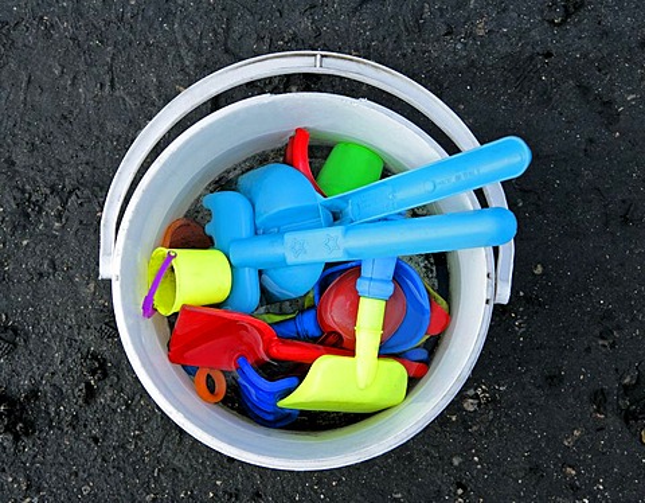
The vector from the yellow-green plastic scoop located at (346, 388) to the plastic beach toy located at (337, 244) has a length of 12.0 cm.
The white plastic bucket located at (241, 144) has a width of 31.3 cm.
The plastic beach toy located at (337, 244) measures 7.5 cm across.
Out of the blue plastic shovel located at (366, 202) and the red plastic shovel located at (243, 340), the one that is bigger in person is the blue plastic shovel.
